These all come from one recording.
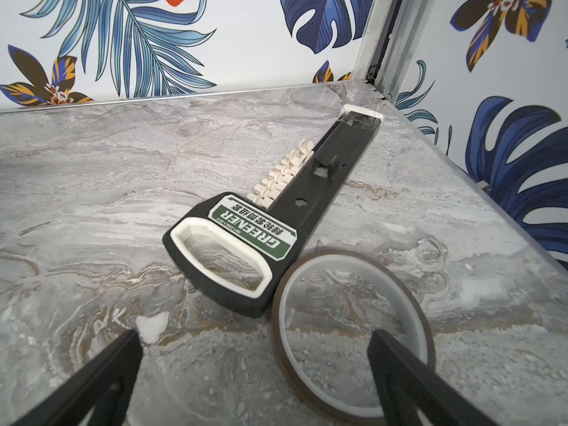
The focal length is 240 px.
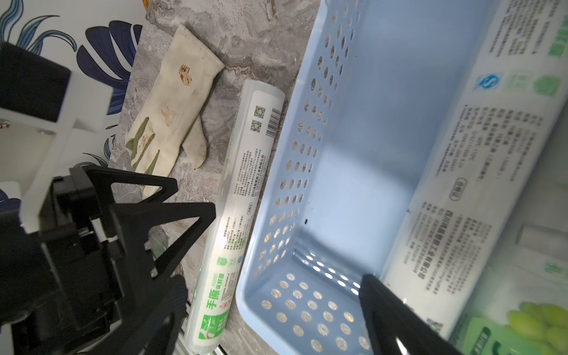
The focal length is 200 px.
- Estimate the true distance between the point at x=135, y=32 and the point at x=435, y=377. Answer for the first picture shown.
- I'd say 46.5 centimeters.
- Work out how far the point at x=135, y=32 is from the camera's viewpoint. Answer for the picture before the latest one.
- About 32.6 centimeters from the camera.
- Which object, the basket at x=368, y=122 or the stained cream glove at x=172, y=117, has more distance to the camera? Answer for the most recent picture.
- The stained cream glove is the farther one.
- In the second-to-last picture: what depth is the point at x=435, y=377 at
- The depth is 7.4 centimeters.
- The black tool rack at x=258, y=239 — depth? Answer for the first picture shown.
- Looks like 18.0 centimeters.
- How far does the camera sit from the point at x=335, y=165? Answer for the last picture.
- Depth: 20.6 centimeters.
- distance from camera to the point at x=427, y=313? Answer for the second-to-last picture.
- About 17.0 centimeters.
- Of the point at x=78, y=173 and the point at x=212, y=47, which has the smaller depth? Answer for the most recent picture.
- Should be the point at x=78, y=173.
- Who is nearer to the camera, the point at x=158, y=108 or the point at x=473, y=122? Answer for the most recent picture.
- Should be the point at x=473, y=122.
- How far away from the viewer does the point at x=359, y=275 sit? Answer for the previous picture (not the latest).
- About 18.1 centimeters.
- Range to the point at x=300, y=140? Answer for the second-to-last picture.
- Approximately 28.9 centimeters.
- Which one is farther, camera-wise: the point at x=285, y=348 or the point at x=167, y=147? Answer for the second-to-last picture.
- The point at x=167, y=147 is more distant.
